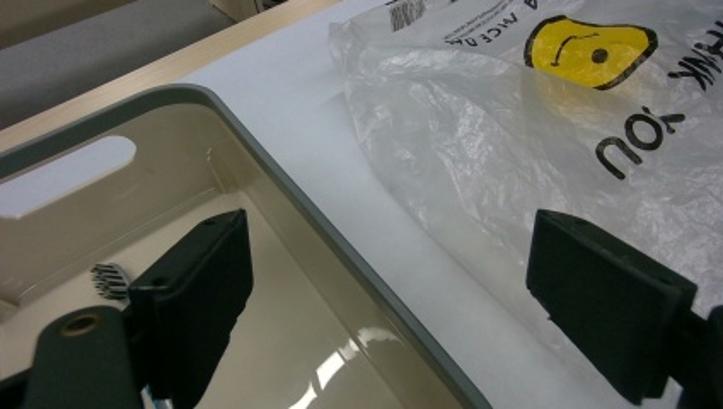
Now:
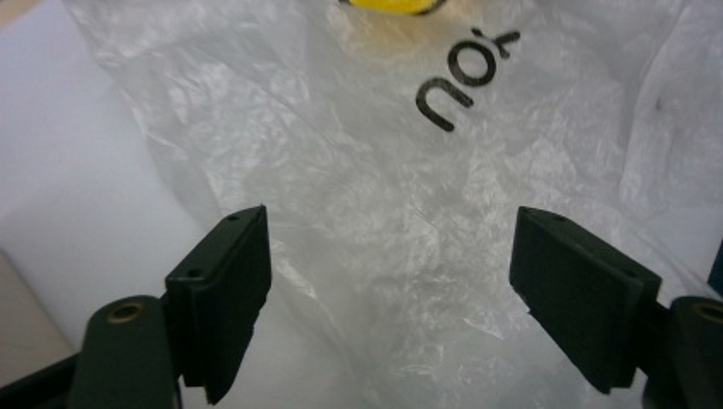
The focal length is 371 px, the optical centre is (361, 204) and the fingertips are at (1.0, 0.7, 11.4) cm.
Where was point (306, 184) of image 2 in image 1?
[501, 198]
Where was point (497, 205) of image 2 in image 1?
[663, 239]
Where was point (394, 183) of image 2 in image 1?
[578, 206]
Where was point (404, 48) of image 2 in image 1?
[591, 111]
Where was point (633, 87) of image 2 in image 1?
out of view
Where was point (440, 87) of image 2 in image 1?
[616, 145]
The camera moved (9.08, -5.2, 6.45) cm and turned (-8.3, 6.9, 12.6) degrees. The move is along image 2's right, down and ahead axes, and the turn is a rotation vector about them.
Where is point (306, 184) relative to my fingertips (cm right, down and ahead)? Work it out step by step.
In image 1: (501, 198)
Lens distortion: small
Without the rotation = (501, 198) rotated by (8.3, -6.9, -12.6) degrees = (444, 120)
Shift in x = 444 - 306 = 138 px
Pixels from centre = 444 - 361 = 83 px
Depth = (focal length * move right - pixels from centre * move ahead) / shift = (371 * 9.08 - 83 * 6.45) / 138 = (3368.68 - 535.35) / 138 = 2833.33 / 138 = 20.5 cm
Right of the camera = (x - centre x) * depth / focal length = (306 - 361) * 20.5 / 371 = -3.0 cm
Down from the camera = (y - centre y) * depth / focal length = (184 - 204) * 20.5 / 371 = -1.1 cm
From the fingertips = (right, down, depth) - fingertips = (-3.0, -1.1, 20.5) - (1.0, 0.7, 11.4) = (-4.0, -1.8, 9.1) cm
Between the fingers? no
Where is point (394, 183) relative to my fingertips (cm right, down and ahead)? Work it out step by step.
In image 1: (578, 206)
Lens distortion: small
Without the rotation = (578, 206) rotated by (8.3, -6.9, -12.6) degrees = (515, 113)
Shift in x = 515 - 394 = 121 px
Pixels from centre = 515 - 361 = 154 px
Depth = (focal length * move right - pixels from centre * move ahead) / shift = (371 * 9.08 - 154 * 6.45) / 121 = (3368.68 - 993.3) / 121 = 2375.38 / 121 = 19.6 cm
Right of the camera = (x - centre x) * depth / focal length = (394 - 361) * 19.6 / 371 = 1.7 cm
Down from the camera = (y - centre y) * depth / focal length = (183 - 204) * 19.6 / 371 = -1.1 cm
From the fingertips = (right, down, depth) - fingertips = (1.7, -1.1, 19.6) - (1.0, 0.7, 11.4) = (0.7, -1.8, 8.2) cm
Between the fingers? no
